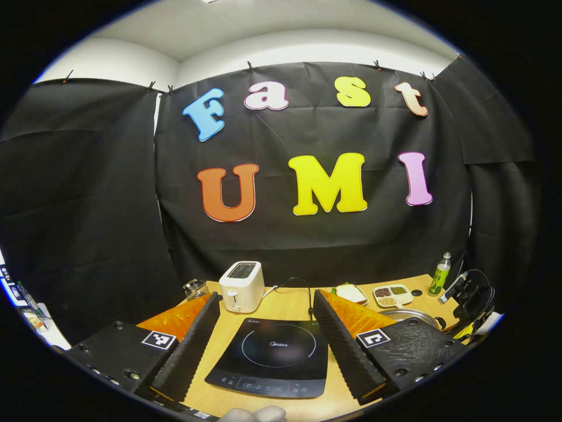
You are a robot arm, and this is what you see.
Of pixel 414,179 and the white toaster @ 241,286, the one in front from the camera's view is the white toaster @ 241,286.
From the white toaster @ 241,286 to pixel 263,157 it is 59.8 cm.
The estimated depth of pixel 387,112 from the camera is 69.5 cm.
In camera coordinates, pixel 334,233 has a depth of 78.9 cm.
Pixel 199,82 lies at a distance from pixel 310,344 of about 140.6 cm.
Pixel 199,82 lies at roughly 76.3 cm from the camera.
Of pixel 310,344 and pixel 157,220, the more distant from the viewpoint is pixel 157,220.
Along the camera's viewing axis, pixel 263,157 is 79.7 cm out.
